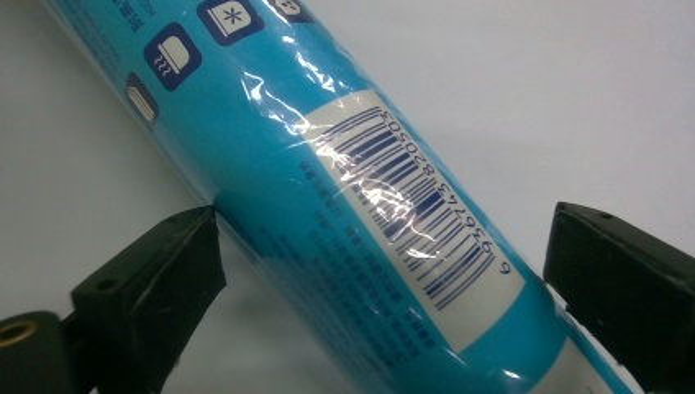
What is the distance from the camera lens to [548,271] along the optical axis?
8.9cm

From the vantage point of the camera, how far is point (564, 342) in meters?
0.072

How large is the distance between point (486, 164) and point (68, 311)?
16.1cm

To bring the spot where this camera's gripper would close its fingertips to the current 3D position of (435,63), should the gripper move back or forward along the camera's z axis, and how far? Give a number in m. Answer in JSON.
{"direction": "forward", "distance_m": 0.051}

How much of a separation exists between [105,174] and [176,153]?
0.056 meters

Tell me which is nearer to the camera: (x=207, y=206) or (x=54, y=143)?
(x=207, y=206)

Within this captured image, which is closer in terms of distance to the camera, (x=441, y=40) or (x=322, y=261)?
(x=322, y=261)

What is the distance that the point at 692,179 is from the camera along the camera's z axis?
7.57 inches

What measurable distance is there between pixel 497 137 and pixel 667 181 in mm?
105

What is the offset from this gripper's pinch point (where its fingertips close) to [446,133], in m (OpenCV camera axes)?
(0.034, -0.035, 0.043)

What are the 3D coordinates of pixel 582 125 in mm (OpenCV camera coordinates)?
(120, -37, 181)

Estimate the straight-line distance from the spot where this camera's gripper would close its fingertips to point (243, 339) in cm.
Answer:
5.8

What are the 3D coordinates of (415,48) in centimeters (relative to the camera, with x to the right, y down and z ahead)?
(3.1, -6.9, 16.4)

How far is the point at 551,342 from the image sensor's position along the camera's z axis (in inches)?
2.78

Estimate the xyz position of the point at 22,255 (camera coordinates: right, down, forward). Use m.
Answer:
(-0.096, 0.017, 0.104)

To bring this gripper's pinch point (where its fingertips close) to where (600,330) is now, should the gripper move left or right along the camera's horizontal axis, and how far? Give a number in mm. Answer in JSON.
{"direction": "right", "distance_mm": 44}

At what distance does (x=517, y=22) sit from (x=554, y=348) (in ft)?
0.579

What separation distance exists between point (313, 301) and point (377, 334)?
16 mm

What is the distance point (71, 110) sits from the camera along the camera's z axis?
0.118m

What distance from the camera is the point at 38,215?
0.108m

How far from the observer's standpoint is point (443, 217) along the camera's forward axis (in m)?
0.079

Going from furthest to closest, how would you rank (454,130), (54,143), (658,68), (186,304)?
1. (658,68)
2. (454,130)
3. (54,143)
4. (186,304)

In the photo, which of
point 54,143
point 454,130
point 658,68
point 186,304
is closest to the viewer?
point 186,304

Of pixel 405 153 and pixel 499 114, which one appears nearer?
pixel 405 153

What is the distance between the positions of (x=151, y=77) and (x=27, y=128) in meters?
0.065

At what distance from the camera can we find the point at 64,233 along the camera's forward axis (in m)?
0.108

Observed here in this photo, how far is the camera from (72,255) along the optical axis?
0.108 metres
